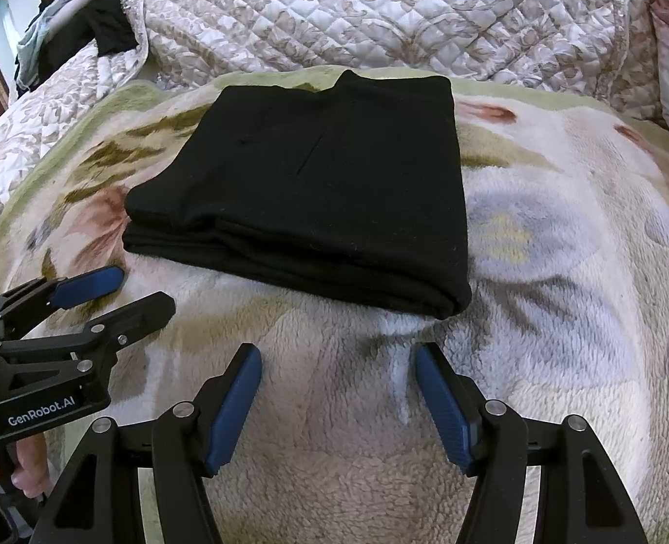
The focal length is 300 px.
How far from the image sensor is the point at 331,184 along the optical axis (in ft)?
0.458

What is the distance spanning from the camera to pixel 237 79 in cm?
33.2

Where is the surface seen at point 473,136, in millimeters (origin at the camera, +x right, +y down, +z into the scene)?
(99, -96, 182)

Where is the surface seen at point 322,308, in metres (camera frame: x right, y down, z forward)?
(-0.005, 0.016, 0.132)

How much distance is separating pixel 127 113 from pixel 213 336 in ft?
1.494

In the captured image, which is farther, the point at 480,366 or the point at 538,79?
the point at 538,79

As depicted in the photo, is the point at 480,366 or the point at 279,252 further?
the point at 279,252

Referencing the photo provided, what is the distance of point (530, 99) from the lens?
234 mm

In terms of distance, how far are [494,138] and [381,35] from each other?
234mm

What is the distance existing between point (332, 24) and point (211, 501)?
468 millimetres

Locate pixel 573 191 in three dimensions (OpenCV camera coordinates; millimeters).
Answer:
(162, -55, 150)

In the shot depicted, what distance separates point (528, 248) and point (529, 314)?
4.0 centimetres

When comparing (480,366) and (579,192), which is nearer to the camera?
(480,366)

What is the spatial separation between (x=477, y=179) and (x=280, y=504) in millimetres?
196

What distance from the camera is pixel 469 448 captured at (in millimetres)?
61

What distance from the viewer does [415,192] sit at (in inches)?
5.05

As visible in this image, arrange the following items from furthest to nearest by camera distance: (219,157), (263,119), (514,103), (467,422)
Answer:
(514,103) > (263,119) > (219,157) > (467,422)

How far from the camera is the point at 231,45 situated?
1.129 ft

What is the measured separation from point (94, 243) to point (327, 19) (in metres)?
0.381

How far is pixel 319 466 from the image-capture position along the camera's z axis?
93mm

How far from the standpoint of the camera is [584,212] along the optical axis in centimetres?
13.9

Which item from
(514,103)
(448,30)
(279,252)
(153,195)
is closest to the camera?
(279,252)

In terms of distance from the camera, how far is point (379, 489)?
85 millimetres
